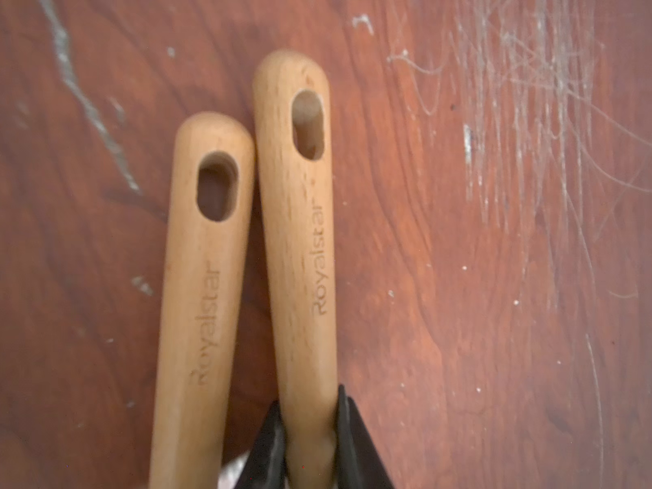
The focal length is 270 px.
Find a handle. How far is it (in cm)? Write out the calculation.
Position in the image: (214, 143)
Endpoints: (163, 299), (238, 305)
Size in pixels = sqrt((238 - 163)^2 + (305 - 299)^2) = 75 px
Physical size: about 1.8 cm
Depth = focal length * physical size / size in pixels = 270 * 1.8 / 75 = 6.5 cm
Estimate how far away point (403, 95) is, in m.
0.11
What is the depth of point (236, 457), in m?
0.09
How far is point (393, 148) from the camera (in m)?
0.11
